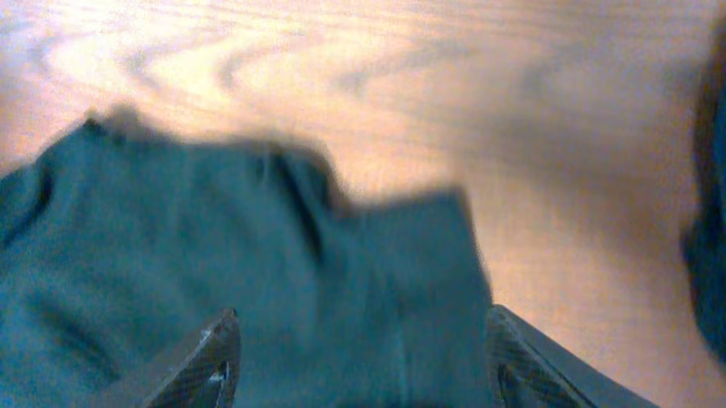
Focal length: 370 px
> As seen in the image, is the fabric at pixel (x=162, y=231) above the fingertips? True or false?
True.
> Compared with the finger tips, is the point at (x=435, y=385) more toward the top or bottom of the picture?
The point at (x=435, y=385) is closer to the bottom edge than the finger tips.
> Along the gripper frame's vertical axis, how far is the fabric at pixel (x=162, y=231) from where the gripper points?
The gripper should go 6.7 centimeters down.
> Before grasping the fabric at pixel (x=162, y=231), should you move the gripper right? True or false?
false
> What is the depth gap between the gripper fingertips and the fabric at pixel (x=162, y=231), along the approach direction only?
Around 17.5 centimeters to go.
